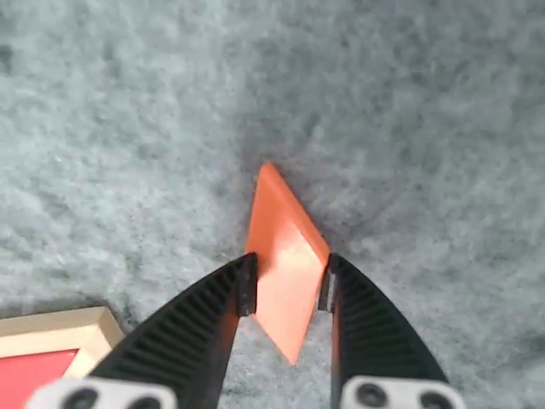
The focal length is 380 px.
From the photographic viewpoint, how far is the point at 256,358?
0.488ft

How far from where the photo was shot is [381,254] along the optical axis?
0.123 meters

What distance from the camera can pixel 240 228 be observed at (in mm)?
118

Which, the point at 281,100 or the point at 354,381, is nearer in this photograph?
the point at 354,381

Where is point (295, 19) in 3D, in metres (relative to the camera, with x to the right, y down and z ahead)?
(0.004, -0.043, 0.089)

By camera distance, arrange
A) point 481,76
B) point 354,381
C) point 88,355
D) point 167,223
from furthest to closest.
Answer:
1. point 88,355
2. point 167,223
3. point 481,76
4. point 354,381

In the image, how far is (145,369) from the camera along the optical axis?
81 millimetres

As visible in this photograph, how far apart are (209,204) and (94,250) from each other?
41mm

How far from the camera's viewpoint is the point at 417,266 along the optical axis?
0.125 meters

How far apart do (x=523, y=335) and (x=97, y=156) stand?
157 mm

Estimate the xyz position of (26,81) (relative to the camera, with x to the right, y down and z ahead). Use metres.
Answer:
(-0.064, -0.031, 0.097)

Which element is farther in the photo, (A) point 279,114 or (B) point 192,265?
(B) point 192,265

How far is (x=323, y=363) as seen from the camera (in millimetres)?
150

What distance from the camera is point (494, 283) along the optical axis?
0.129 m

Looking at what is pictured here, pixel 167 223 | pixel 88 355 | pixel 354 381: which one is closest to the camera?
pixel 354 381

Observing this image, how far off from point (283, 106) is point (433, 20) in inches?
1.59

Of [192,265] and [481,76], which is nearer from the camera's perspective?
[481,76]

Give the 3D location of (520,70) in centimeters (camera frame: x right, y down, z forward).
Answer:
(5.9, -3.3, 9.5)

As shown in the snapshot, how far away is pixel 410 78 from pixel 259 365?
117 millimetres

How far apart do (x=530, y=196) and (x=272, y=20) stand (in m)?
0.088

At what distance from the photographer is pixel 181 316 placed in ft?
0.313

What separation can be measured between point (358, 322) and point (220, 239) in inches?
1.94

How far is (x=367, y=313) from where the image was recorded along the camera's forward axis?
9.6cm
